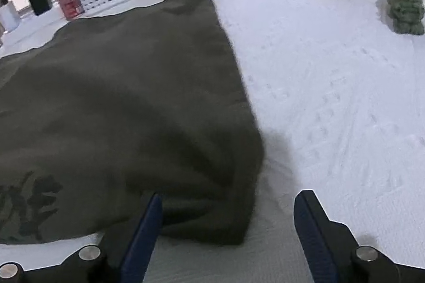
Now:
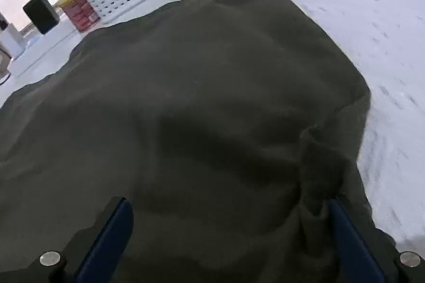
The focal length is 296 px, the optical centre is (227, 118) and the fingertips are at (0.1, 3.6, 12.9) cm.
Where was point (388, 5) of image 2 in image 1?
[287, 25]
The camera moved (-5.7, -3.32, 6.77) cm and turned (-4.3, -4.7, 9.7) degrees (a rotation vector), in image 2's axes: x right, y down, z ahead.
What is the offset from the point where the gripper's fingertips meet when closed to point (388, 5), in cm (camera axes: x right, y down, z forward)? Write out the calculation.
Same point in image 1: (287, 25)
Lens distortion: too large to triangulate
Estimated depth ≈ 18.0 cm
Right of the camera ≈ 11.7 cm
Down from the camera ≈ -8.3 cm
From the fingertips = (right, down, depth) - fingertips = (11.7, -8.3, 18.0) - (0.1, 3.6, 12.9) = (11.6, -11.9, 5.1) cm
Would the fingertips close on that exact spot? no
